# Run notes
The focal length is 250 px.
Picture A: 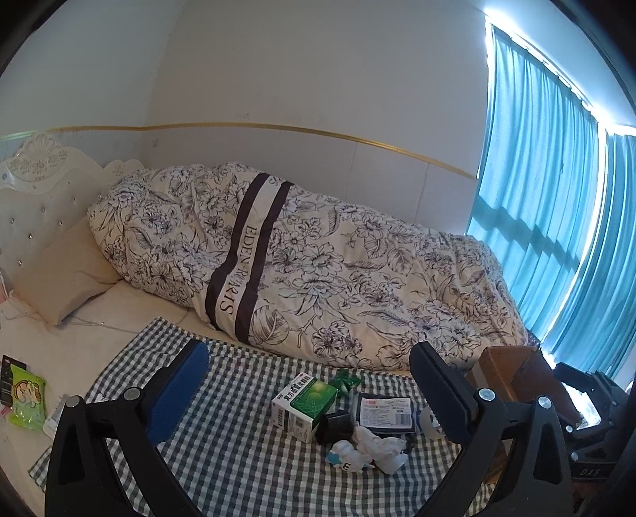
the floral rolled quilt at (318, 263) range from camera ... 76 cm
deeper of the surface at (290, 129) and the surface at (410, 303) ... The surface at (290, 129)
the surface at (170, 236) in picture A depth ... 66 cm
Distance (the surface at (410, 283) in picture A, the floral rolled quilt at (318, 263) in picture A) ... 29 cm
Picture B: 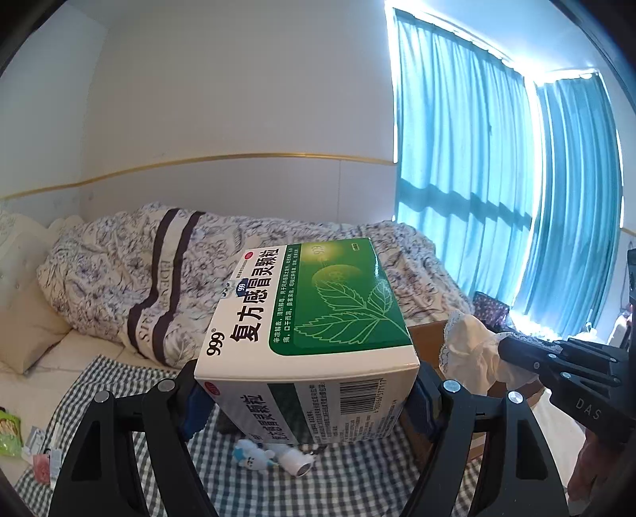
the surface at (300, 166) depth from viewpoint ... 119 cm
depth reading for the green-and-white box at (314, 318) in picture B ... 9 cm
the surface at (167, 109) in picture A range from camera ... 109 cm
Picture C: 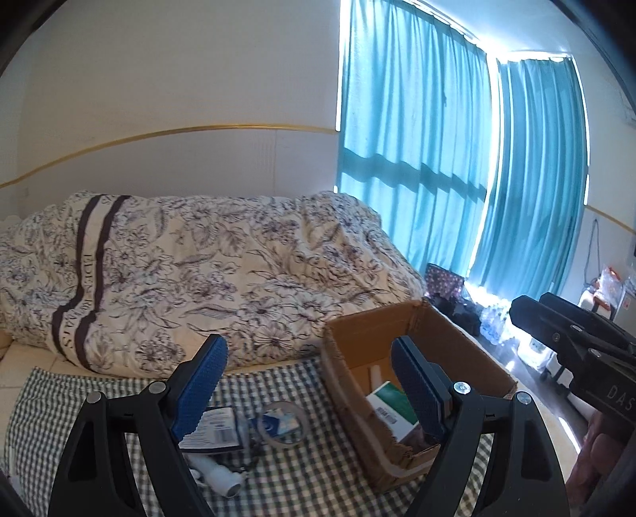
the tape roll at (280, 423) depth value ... 36 cm
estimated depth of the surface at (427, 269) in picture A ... 73 cm
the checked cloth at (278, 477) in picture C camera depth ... 28 cm
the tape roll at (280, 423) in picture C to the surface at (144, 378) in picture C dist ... 31 cm
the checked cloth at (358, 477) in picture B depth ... 30 cm
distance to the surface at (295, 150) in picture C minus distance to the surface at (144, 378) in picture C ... 72 cm
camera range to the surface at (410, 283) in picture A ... 71 cm
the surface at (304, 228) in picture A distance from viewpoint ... 79 cm
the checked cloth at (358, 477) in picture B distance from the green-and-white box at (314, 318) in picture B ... 40 cm
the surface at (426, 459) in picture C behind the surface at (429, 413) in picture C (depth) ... 13 cm
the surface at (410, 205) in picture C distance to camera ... 152 cm
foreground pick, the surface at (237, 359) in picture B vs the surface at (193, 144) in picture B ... The surface at (237, 359) in picture B
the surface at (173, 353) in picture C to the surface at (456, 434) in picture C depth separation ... 38 cm
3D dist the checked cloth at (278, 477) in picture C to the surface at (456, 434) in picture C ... 36 cm
